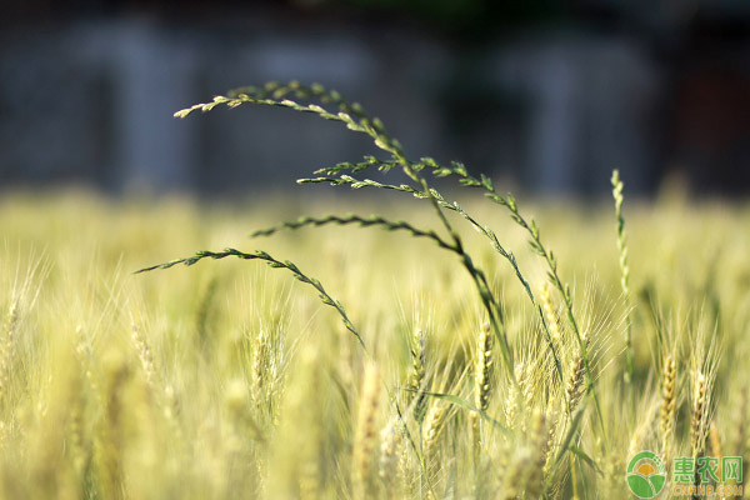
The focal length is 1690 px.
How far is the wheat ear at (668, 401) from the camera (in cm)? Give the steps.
Edges: (670, 354), (664, 460)
Physical size ≈ 9.8 cm
Size in the image = √((670 - 664)² + (460 - 354)²) = 106 px
Distance from the camera = focal length · physical size / size in the image = 1690 · 9.8 / 106 = 156.2 cm
